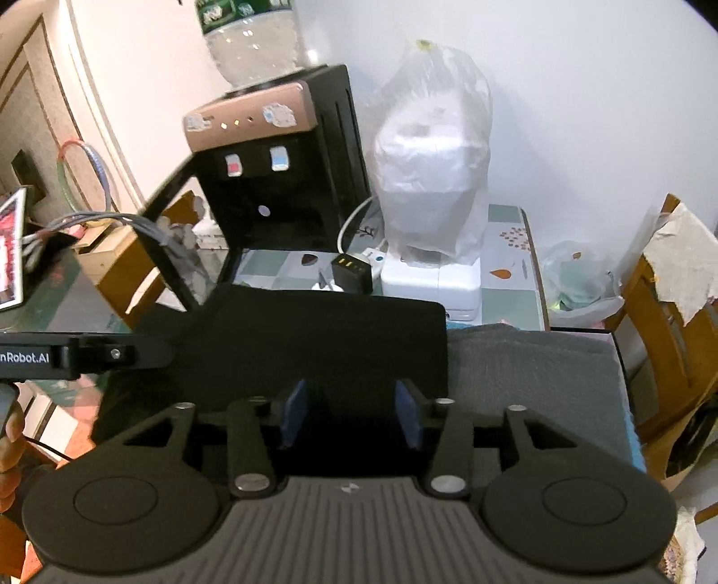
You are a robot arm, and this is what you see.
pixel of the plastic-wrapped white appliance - <430, 170>
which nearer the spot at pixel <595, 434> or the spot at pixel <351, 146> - the spot at pixel <595, 434>
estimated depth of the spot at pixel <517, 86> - 20.5 inches
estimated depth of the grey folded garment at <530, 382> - 7.8 inches
